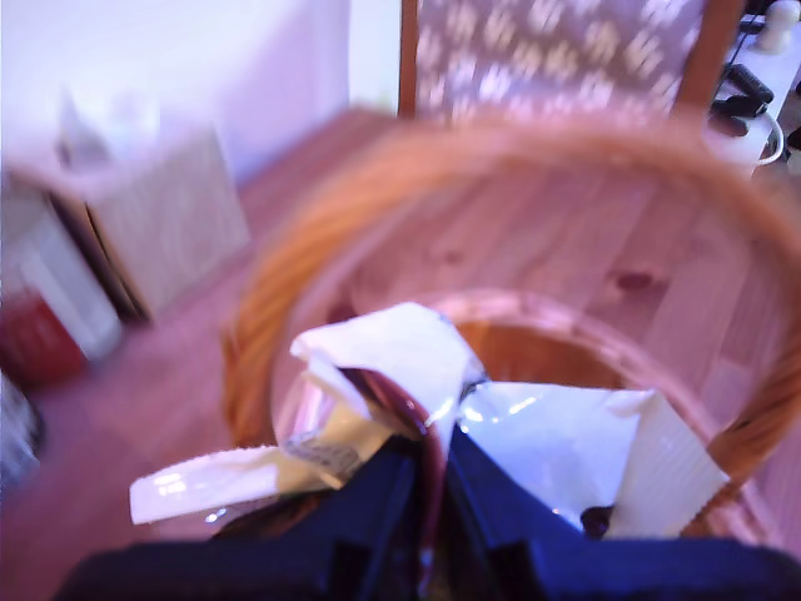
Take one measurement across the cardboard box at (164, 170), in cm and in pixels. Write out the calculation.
Physical size ≈ 12.4 cm
Endpoints: (77, 240), (213, 132)
Apparent size = √((213 − 77)² + (240 − 132)²) = 174 px
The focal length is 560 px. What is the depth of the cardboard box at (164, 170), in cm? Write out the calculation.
Distance from the camera = focal length × physical size ÷ apparent size = 560 × 12.4 ÷ 174 = 39.9 cm
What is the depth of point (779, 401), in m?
0.163
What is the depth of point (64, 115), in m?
0.398
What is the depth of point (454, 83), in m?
0.636
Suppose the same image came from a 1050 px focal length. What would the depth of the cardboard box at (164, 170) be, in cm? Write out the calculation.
Distance from the camera = focal length × physical size ÷ apparent size = 1050 × 12.4 ÷ 174 = 74.8 cm
